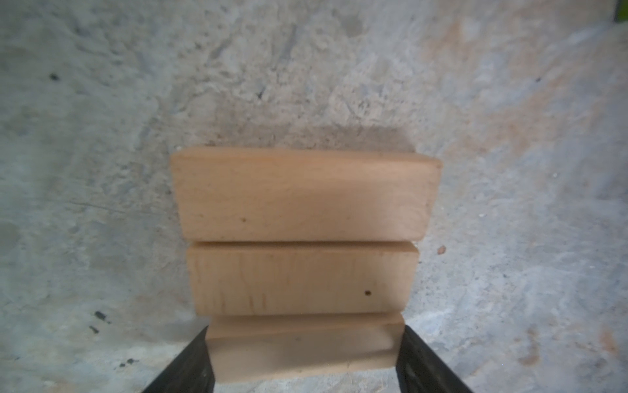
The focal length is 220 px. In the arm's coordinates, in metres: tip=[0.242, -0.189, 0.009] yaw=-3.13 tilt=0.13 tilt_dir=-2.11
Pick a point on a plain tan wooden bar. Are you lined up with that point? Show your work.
Plain tan wooden bar: at (302, 350)
Going straight down, the gripper lands at: (300, 337)
Gap right in the picture ≈ 0.000 m
Gap up in the picture ≈ 0.006 m (as if seen from straight overhead; perspective puts the point's pixel below the landing spot)
Picture right, in the arm's axes = (cos(yaw), sin(yaw)) = (cos(-3.13), sin(-3.13)) = (-1.000, -0.012)
Picture up, in the arm's axes = (-sin(yaw), cos(yaw)) = (0.012, -1.000)
Move = gap right · picture right + gap up · picture up = 0.000 · (-1.000, -0.012) + 0.006 · (0.012, -1.000) = (0.000, -0.006) m
Goal = tip + move = (0.242, -0.189) + (0.000, -0.006) = (0.242, -0.195) m
Distance to move = √(0.000² + (-0.006)²) = 0.006 m
Lined up (within 0.02 m)? 0.006 < 0.02, so yes
